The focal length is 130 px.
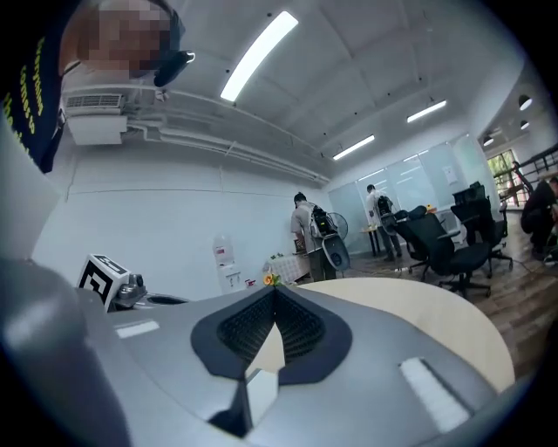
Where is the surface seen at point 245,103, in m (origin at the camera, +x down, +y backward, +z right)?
(-2.346, -2.072, -0.655)

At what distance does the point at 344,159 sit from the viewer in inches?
158.93

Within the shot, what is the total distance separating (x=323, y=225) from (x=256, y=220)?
54.89 inches

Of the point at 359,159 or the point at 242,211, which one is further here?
the point at 359,159

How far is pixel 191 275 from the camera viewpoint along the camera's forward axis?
1603mm

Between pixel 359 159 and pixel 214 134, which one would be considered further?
pixel 359 159

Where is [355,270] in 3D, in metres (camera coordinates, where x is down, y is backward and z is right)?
(1.111, -2.598, 1.727)

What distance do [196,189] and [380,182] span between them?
4.720 metres

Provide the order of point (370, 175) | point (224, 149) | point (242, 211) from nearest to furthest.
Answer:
point (224, 149) < point (242, 211) < point (370, 175)

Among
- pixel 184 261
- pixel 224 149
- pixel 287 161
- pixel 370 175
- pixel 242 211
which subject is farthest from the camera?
pixel 370 175

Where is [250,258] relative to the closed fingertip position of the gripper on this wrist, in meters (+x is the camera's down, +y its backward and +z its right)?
(0.631, -2.167, -0.486)

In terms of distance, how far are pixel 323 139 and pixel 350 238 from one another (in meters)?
3.310

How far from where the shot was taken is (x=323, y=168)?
4.611m

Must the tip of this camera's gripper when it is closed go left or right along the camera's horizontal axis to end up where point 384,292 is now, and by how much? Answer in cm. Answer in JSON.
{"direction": "right", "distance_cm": 44.4}

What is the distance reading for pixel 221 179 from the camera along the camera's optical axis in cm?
230.3

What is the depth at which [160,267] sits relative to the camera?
1363mm

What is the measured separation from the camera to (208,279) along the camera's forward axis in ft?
5.719

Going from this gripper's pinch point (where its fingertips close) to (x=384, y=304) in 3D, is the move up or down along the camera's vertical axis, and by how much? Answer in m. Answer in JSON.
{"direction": "down", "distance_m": 0.247}

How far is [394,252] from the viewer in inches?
101.98

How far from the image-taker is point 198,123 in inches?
77.93

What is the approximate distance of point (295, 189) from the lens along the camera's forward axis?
3668mm

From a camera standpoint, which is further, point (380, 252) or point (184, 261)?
point (380, 252)

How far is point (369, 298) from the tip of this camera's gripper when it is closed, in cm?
55.8

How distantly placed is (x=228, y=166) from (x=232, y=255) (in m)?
1.765

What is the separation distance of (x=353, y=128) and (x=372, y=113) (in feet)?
2.154

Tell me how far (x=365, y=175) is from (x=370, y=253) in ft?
7.927

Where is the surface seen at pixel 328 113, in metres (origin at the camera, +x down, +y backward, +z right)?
(-2.672, -2.638, 1.253)
